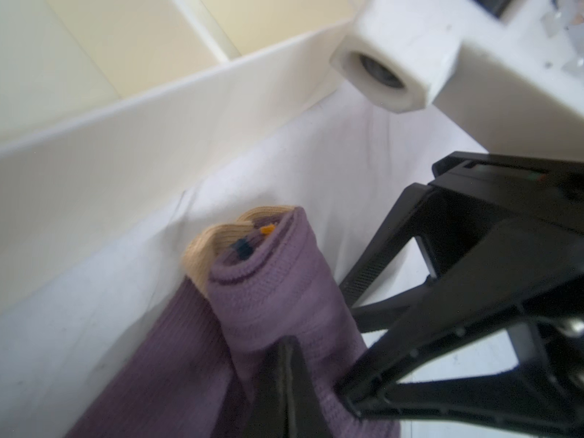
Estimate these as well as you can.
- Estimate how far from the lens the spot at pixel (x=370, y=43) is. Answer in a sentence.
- The range from the camera to the spot at pixel (x=370, y=43) is 7 centimetres.
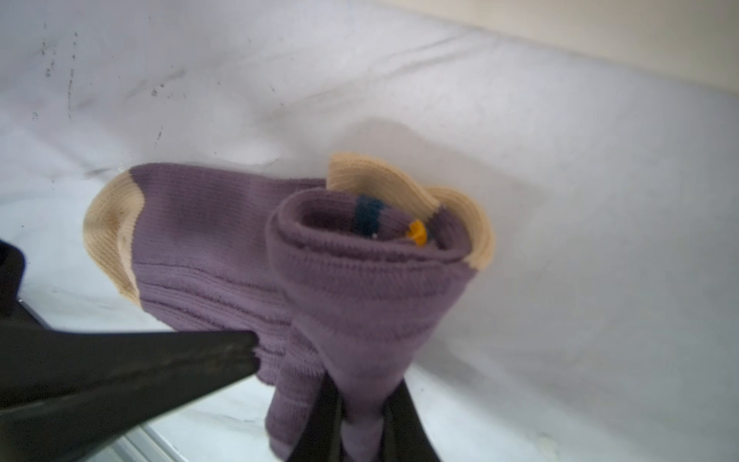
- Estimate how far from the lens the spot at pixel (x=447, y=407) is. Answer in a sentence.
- The range from the camera to the spot at pixel (x=447, y=407) is 10 centimetres.
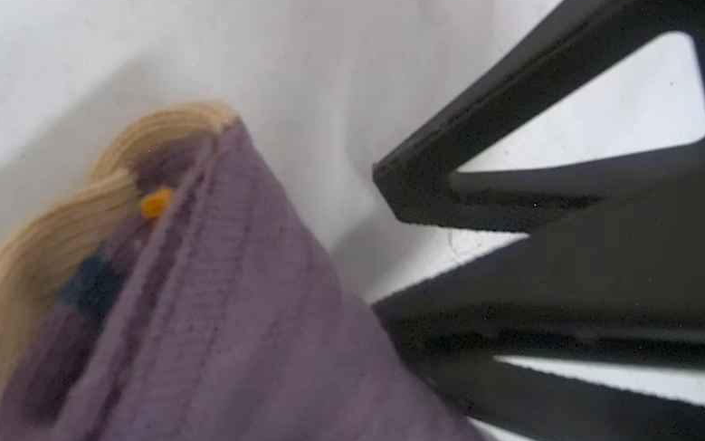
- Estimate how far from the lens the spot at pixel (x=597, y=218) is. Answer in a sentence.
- The range from the camera to the spot at pixel (x=597, y=218) is 7 centimetres.
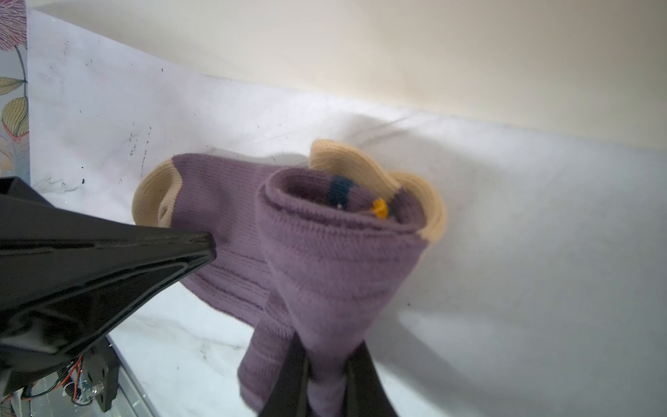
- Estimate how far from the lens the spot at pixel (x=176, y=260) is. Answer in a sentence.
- The range from the camera to the spot at pixel (x=176, y=260) is 10 centimetres.
